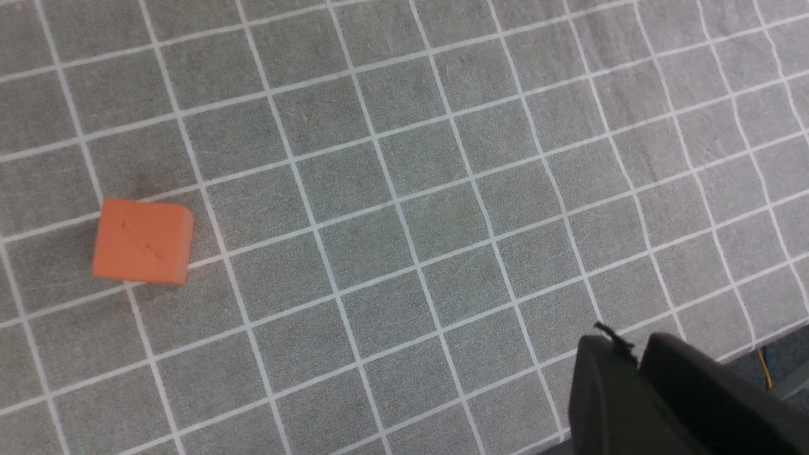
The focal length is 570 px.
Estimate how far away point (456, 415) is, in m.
0.327
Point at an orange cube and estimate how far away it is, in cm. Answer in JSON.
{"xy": [142, 242], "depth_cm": 26.4}
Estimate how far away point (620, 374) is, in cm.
9.9
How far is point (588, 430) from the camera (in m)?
0.103
